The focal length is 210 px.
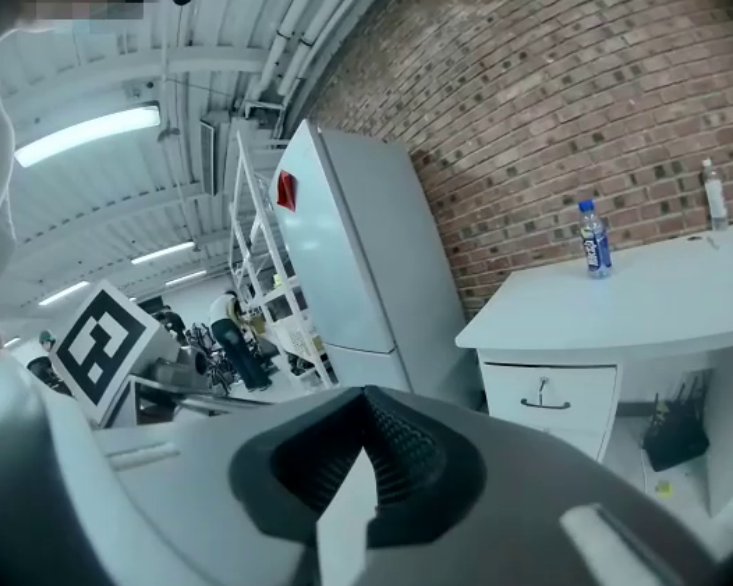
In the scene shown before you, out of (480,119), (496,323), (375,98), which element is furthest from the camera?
(375,98)

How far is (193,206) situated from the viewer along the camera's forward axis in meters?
2.523

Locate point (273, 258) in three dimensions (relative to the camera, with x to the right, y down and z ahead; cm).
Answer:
(-48.0, -17.8, 102.7)

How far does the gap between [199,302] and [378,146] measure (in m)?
4.269

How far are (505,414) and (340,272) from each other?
657mm

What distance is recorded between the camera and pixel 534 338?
13.47 inches

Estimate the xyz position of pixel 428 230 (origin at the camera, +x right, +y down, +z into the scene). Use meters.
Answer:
(0.282, -0.284, 0.910)

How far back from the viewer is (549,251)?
2.187 ft

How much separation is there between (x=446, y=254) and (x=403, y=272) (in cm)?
40.0

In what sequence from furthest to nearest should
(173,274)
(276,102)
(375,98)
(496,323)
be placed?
(173,274)
(276,102)
(375,98)
(496,323)

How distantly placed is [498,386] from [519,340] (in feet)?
0.569

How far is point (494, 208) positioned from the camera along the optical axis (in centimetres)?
77.7

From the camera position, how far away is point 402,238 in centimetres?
78.7

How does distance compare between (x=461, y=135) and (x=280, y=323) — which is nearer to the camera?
(x=461, y=135)

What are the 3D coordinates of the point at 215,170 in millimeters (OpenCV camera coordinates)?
(-1691, -1354, 1830)

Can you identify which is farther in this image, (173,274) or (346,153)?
(173,274)

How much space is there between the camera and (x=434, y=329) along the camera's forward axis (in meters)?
0.842

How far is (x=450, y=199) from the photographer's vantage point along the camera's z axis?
35.72 inches

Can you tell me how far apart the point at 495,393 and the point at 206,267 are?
180.48 inches

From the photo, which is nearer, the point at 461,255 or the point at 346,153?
the point at 346,153

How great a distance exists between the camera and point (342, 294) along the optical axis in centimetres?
75.9

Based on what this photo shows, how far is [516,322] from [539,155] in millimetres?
665

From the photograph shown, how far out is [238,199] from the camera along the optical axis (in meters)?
1.413
